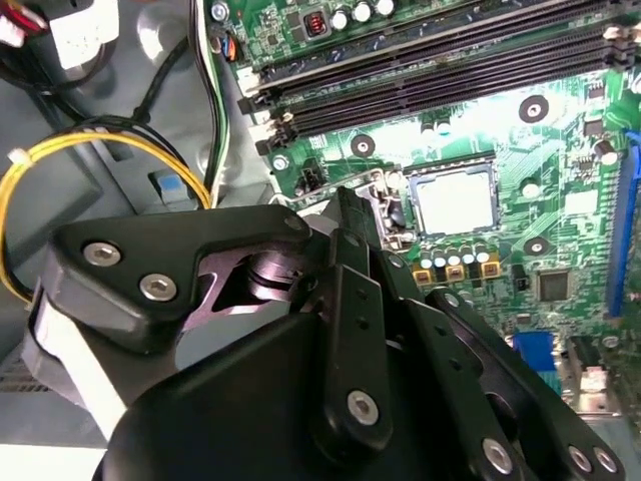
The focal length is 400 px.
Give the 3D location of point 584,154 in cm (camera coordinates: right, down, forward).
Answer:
(11.8, -3.7, 17.5)

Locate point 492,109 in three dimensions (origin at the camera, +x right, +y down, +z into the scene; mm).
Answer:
(75, -56, 171)

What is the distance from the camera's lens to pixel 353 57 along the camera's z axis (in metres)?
0.140

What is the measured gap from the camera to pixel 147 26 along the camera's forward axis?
0.613 ft

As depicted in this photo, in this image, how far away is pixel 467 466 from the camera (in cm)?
6.2

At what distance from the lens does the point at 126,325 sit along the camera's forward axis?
0.067m

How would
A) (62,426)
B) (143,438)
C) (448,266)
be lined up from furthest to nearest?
(448,266) > (62,426) > (143,438)

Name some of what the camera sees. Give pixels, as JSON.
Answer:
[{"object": "yellow cable", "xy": [95, 136]}]

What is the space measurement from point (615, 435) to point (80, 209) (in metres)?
0.317

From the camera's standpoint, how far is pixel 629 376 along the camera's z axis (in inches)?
8.08

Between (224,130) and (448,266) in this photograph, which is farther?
(448,266)

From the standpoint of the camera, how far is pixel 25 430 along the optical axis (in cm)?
12.5

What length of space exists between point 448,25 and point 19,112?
0.665 feet

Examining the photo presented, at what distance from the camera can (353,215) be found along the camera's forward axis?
0.149 m

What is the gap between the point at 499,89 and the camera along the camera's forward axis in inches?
6.35

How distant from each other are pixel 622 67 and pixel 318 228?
12.2 centimetres

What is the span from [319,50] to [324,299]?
0.376 feet

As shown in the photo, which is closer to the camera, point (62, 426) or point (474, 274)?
point (62, 426)
